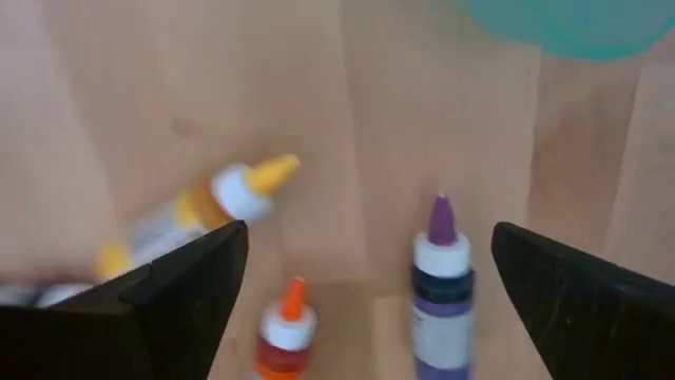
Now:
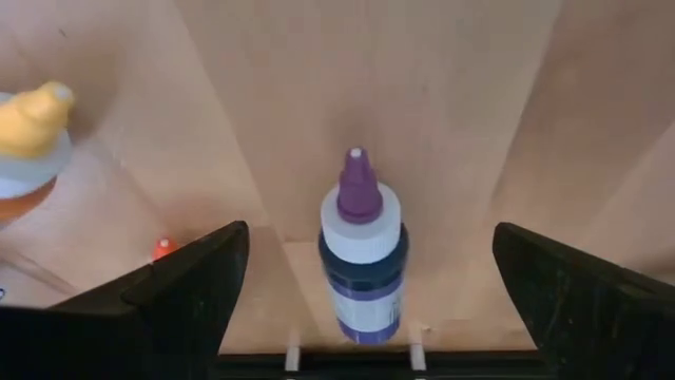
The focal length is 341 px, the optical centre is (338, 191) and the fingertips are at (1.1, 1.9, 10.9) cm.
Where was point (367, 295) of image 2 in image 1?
[445, 310]
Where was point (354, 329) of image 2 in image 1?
[430, 365]
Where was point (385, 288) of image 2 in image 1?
[459, 306]
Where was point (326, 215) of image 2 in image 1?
[419, 241]
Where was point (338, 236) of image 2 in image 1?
[427, 251]
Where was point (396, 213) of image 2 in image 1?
[466, 246]
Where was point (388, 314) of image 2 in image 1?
[460, 345]
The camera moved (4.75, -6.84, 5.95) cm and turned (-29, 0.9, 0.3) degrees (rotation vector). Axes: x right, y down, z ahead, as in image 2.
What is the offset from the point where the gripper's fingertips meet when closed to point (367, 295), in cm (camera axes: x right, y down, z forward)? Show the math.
Match in image 1: (445, 310)
Lens distortion: small
Corrected for the turn = (445, 310) rotated by (29, -0.9, -0.3) degrees = (435, 132)
Parallax in y = 132 − 295 = -163 px
Pixels from centre = 132 − 191 = -59 px
Depth = (focal length × move down − pixels from centre × move ahead) / parallax = (341 × (-6.84) − (-59) × 5.95) / (-163) = (-2332.44 − (-351.05)) / (-163) = -1981.39 / (-163) = 12.2 cm
Right of the camera = (x − centre x) × depth / focal length = (367 − 338) × 12.2 / 341 = 1.0 cm
Down from the camera = (y − centre y) × depth / focal length = (295 − 191) × 12.2 / 341 = 3.7 cm
From the fingertips = (right, down, depth) − fingertips = (1.0, 3.7, 12.2) − (1.1, 1.9, 10.9) = (-0.1, 1.8, 1.3) cm
Between the fingers? no
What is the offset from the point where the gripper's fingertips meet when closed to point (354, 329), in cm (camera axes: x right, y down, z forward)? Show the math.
Match in image 1: (430, 365)
Lens distortion: small
Corrected for the turn = (430, 365) rotated by (29, -0.9, -0.3) degrees = (415, 179)
Parallax in y = 179 − 329 = -150 px
Pixels from centre = 179 − 191 = -12 px
Depth = (focal length × move down − pixels from centre × move ahead) / parallax = (341 × (-6.84) − (-12) × 5.95) / (-150) = (-2332.44 − (-71.4)) / (-150) = -2261.04 / (-150) = 15.1 cm
Right of the camera = (x − centre x) × depth / focal length = (354 − 338) × 15.1 / 341 = 0.7 cm
Down from the camera = (y − centre y) × depth / focal length = (329 − 191) × 15.1 / 341 = 6.1 cm
From the fingertips = (right, down, depth) − fingertips = (0.7, 6.1, 15.1) − (1.1, 1.9, 10.9) = (-0.4, 4.2, 4.2) cm
Between the fingers? no
